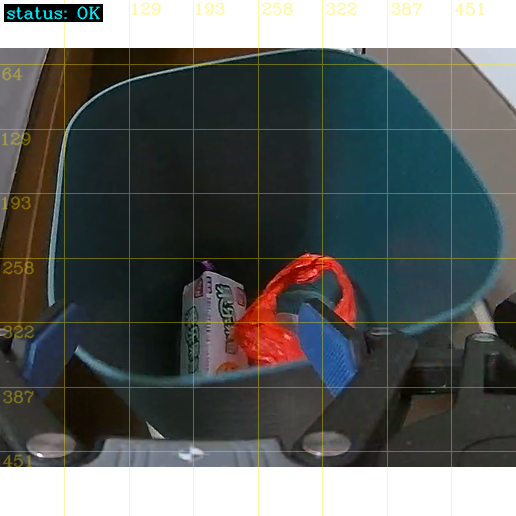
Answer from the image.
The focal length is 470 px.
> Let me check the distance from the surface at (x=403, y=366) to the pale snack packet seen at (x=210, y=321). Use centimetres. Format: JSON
{"estimate_cm": 32.9}
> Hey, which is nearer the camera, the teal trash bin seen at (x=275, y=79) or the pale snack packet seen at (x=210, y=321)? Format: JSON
{"estimate": "teal trash bin"}
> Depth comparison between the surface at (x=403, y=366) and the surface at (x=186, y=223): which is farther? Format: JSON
{"estimate": "surface at (x=186, y=223)"}
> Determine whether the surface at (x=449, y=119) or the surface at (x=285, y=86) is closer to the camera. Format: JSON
{"estimate": "surface at (x=285, y=86)"}
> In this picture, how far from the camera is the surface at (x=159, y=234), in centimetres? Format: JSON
{"estimate_cm": 38.0}
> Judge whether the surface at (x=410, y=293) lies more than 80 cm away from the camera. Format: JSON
{"estimate": false}
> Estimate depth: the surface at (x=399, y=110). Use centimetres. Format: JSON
{"estimate_cm": 28.4}
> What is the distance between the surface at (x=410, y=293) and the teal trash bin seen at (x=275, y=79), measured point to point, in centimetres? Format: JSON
{"estimate_cm": 17.8}
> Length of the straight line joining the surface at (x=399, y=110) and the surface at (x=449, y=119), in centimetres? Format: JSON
{"estimate_cm": 32.7}
